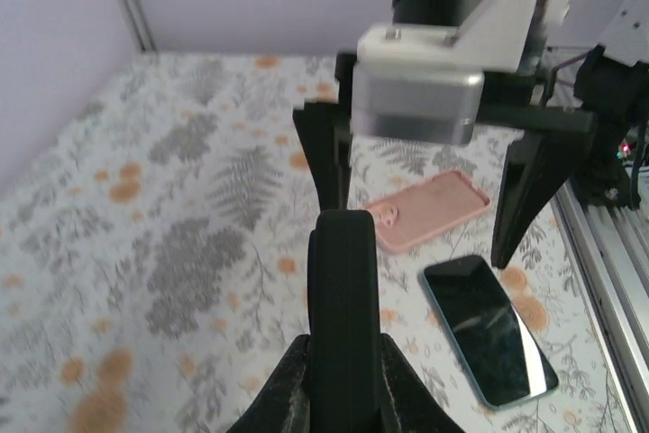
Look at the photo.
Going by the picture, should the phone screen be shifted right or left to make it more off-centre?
right

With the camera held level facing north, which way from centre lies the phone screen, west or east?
east

